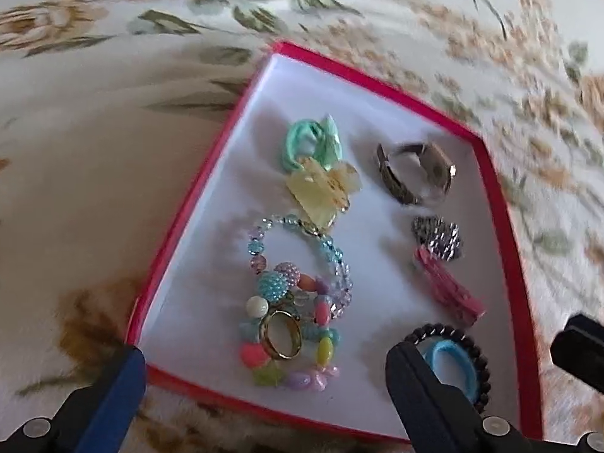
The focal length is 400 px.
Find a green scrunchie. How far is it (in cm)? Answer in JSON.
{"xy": [320, 137], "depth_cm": 26.4}
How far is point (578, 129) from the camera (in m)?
0.515
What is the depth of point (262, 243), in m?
0.216
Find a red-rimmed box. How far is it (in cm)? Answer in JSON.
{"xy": [190, 305], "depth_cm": 18.6}
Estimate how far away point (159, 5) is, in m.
0.384
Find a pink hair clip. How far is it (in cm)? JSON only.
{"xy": [450, 294], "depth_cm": 22.5}
